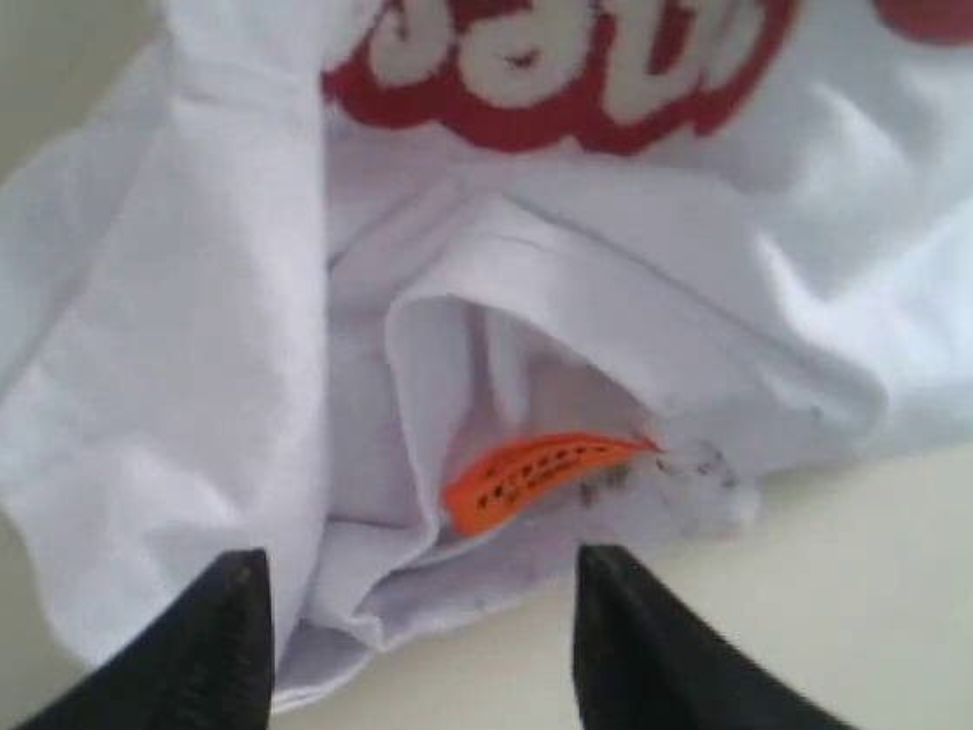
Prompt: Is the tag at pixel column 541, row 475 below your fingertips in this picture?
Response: No

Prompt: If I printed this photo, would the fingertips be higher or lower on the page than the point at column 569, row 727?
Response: Higher

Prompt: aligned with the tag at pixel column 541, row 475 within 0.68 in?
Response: No

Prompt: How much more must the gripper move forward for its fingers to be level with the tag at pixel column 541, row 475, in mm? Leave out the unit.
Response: 99

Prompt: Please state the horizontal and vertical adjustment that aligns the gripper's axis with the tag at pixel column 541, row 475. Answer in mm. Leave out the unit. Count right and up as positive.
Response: [31, -29]

